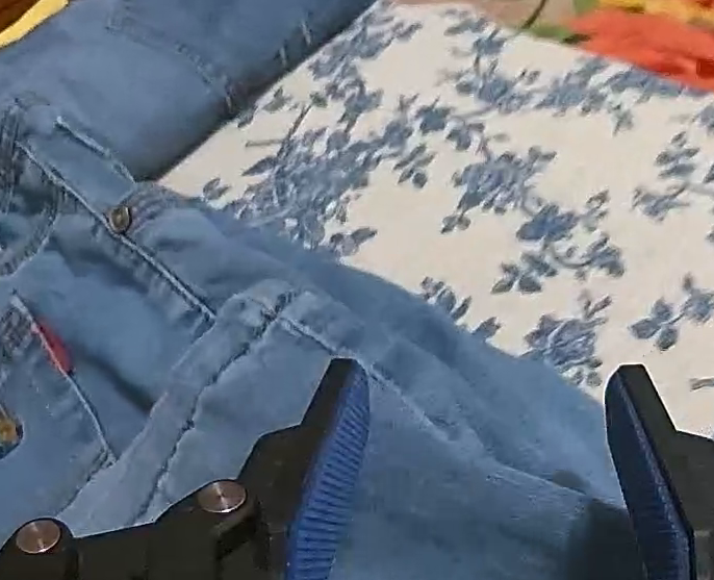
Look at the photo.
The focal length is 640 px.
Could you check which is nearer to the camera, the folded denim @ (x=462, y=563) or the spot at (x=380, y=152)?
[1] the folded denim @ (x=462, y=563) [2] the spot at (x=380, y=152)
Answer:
1
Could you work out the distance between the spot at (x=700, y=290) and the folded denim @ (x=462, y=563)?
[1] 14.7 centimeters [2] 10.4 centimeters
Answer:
1
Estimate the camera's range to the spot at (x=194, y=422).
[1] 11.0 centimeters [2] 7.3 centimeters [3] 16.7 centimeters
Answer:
3
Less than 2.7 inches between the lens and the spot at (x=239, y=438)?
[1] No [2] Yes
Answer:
1
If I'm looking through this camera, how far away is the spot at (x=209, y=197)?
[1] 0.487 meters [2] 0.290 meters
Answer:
2
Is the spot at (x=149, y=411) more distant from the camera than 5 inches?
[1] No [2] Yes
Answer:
2
